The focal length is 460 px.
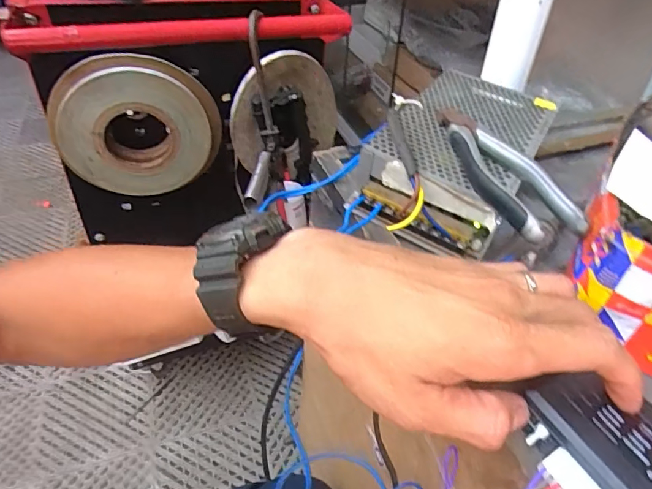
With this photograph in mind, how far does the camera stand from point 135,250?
30.0cm

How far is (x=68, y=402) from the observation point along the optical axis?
95.7cm

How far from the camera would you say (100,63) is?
499 mm

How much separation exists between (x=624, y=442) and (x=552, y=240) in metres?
0.16

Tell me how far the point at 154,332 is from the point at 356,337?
0.13 metres

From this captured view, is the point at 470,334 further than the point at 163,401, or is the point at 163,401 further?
the point at 163,401

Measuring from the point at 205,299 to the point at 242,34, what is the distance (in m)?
0.34

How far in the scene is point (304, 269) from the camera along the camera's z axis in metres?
0.23

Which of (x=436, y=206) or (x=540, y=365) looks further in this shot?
(x=436, y=206)

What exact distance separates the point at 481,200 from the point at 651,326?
0.12m

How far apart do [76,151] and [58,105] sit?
58mm

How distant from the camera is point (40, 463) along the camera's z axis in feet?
2.87

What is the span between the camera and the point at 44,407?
95.1 cm

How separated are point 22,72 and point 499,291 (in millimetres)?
2071

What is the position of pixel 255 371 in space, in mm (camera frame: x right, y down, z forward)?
(-150, 272, 1020)

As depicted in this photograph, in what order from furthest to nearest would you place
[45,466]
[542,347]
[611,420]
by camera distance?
[45,466], [611,420], [542,347]

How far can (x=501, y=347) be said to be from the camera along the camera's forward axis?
0.665ft

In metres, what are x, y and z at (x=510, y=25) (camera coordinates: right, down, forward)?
(0.199, -0.236, 0.480)

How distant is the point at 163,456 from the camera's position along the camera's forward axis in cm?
88.7

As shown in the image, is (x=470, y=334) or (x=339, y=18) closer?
(x=470, y=334)

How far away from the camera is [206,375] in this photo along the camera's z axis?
100.7cm

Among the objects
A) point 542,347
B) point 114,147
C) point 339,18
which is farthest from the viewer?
point 114,147

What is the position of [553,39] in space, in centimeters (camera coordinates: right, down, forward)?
(31.4, -28.3, 61.4)
